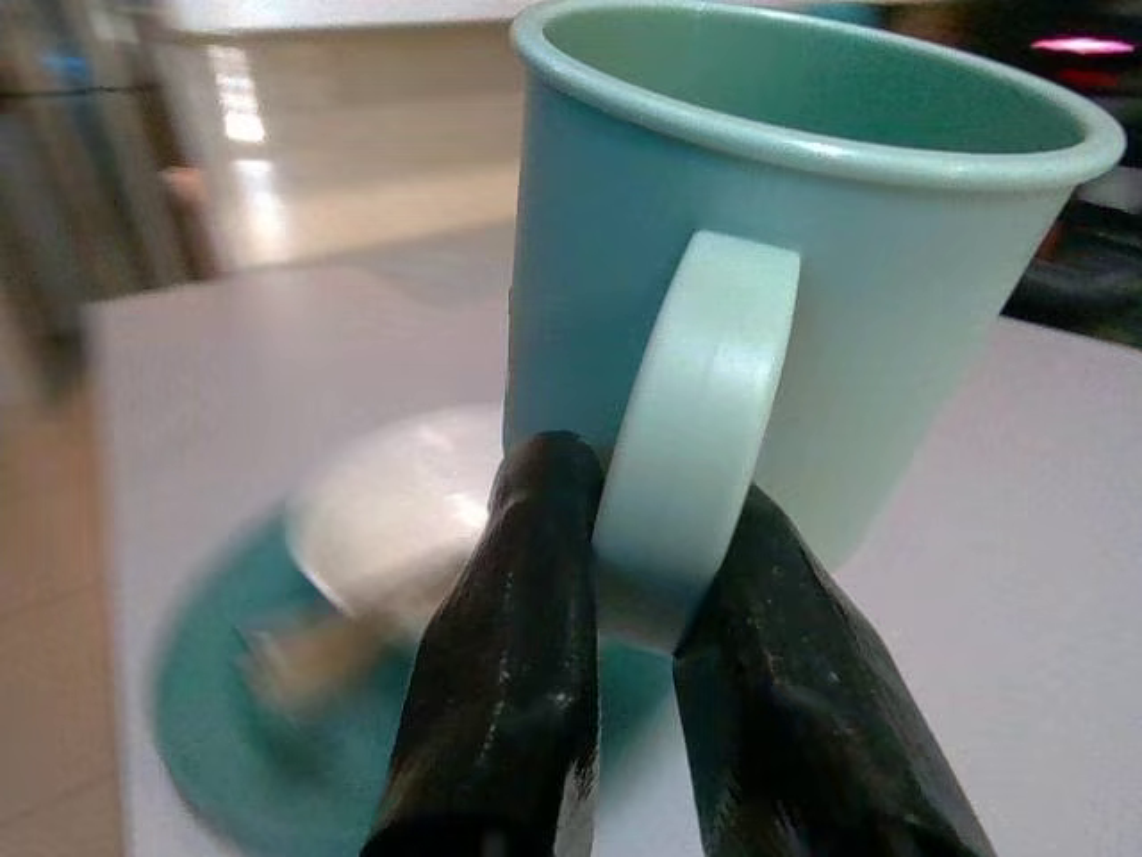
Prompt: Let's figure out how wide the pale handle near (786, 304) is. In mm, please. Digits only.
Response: 13

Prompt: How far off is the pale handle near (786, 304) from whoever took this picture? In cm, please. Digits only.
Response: 7.4

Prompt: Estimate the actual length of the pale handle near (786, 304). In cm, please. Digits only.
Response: 4.4

